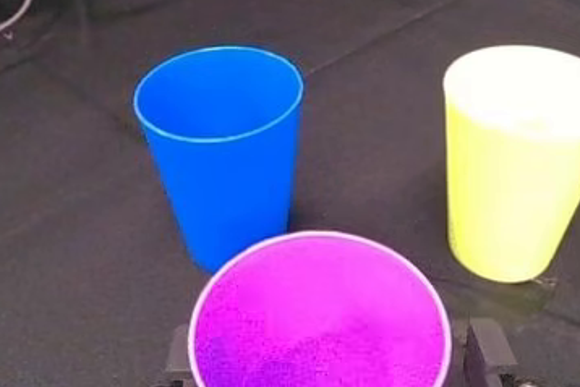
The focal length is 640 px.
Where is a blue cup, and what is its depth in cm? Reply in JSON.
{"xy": [216, 109], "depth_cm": 27.7}
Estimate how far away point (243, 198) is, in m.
0.240
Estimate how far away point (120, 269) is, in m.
0.279
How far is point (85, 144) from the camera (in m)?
0.350
